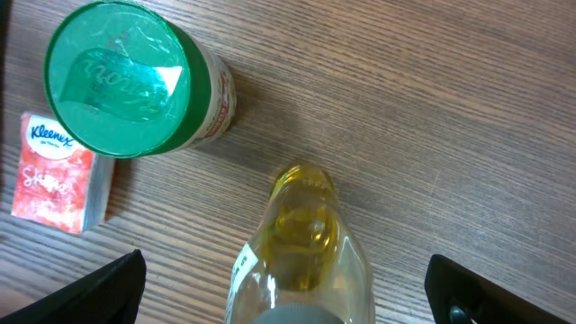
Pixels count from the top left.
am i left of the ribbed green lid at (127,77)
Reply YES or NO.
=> NO.
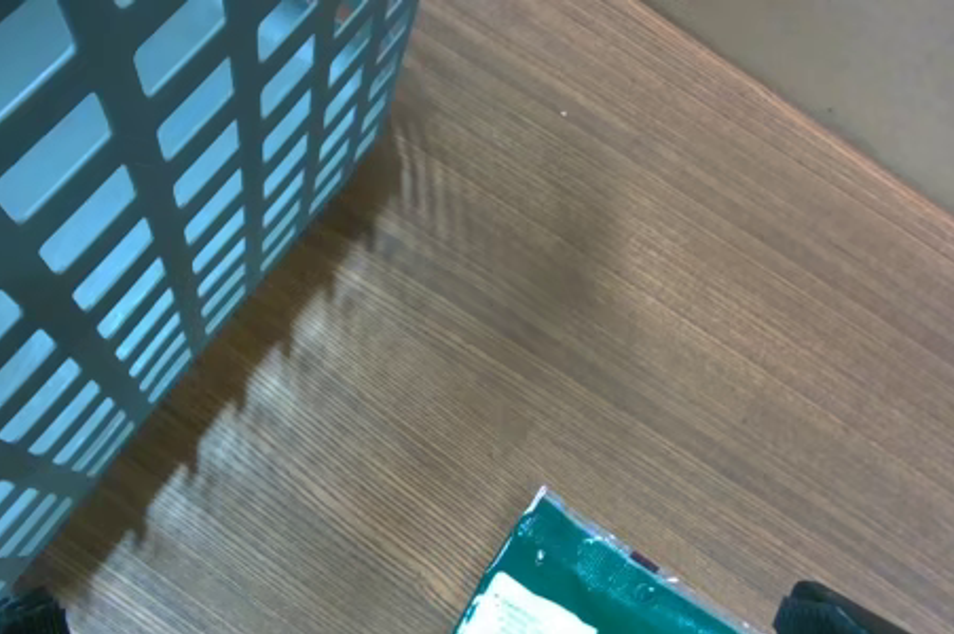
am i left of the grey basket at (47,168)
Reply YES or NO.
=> NO.
